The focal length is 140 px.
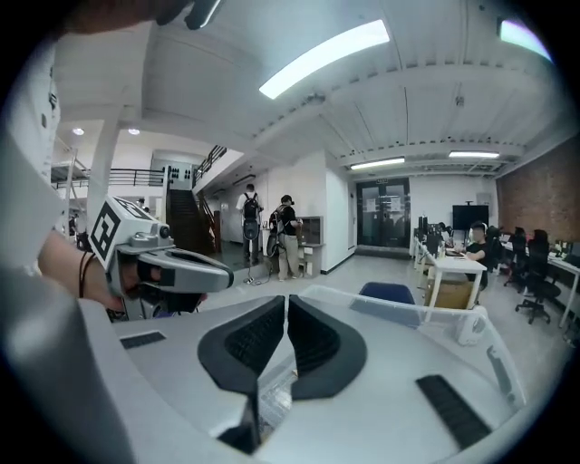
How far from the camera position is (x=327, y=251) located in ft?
9.60

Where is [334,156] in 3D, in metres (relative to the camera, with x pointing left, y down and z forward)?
(-1.126, -1.867, 3.212)

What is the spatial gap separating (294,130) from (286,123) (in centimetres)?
45.8

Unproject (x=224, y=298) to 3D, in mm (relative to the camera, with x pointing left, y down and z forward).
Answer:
(1086, 1139, 1950)

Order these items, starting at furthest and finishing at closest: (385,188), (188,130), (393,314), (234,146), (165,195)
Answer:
1. (385,188)
2. (165,195)
3. (234,146)
4. (188,130)
5. (393,314)

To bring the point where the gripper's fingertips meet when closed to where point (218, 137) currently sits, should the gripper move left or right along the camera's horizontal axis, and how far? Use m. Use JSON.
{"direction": "left", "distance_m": 1.261}

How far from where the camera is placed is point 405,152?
2271mm

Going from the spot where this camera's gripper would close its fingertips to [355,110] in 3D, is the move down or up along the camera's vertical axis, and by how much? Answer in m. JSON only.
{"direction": "up", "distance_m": 1.847}

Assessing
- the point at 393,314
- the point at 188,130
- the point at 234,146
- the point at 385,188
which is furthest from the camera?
the point at 385,188

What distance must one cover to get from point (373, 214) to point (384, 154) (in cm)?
236.1

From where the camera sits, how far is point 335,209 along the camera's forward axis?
3189 millimetres

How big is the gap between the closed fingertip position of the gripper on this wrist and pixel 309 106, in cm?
224.2

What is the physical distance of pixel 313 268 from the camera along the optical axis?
9.184ft

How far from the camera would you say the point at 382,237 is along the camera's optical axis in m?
4.27

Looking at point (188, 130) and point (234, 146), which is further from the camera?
point (234, 146)

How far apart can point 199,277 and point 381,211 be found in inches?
209.51

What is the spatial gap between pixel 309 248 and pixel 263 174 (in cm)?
286.3

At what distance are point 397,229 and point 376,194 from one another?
1.43 m

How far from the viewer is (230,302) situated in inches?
73.91

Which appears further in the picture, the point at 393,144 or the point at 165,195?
the point at 165,195

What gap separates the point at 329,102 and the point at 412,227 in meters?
4.36

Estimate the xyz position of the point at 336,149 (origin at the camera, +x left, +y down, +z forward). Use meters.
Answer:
(-1.070, -1.854, 2.886)

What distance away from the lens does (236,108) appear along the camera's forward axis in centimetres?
155.4

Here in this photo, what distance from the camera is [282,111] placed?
1.73 metres

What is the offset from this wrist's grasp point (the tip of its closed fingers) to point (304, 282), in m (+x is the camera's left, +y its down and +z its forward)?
(-0.263, 1.027, 2.521)

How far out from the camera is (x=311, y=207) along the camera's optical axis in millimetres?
3107

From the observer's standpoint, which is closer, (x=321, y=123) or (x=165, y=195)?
(x=321, y=123)
